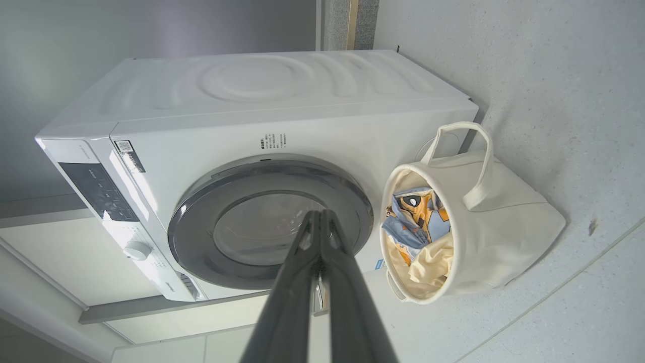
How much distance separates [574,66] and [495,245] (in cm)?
31.9

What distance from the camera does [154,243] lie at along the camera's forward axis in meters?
0.58

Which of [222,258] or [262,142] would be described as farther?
[222,258]

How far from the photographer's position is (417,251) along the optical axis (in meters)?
0.50

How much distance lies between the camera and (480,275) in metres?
0.39

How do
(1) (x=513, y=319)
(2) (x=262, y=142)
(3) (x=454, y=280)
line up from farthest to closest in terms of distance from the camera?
(1) (x=513, y=319) > (2) (x=262, y=142) > (3) (x=454, y=280)

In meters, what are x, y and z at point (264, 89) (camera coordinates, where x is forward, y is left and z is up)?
(0.553, 0.124, 0.202)

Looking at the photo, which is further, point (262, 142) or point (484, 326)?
point (484, 326)

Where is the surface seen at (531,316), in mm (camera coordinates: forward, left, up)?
(489, -429, -274)

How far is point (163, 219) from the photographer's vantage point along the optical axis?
20.75 inches

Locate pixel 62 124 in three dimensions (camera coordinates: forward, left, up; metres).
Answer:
(0.420, 0.450, 0.099)

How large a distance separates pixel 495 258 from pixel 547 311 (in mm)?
224

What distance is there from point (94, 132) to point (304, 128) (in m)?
0.35

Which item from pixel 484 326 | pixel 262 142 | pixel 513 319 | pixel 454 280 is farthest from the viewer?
pixel 484 326

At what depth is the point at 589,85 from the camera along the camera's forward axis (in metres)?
0.37

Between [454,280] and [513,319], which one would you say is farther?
[513,319]

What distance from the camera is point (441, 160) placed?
484 millimetres

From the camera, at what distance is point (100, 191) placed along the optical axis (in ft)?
1.53

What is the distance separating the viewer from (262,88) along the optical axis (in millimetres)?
557

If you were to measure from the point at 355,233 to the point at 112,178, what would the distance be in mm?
519

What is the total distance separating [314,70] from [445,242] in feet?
1.73

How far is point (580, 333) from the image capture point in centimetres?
39.9

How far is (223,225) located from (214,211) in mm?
71
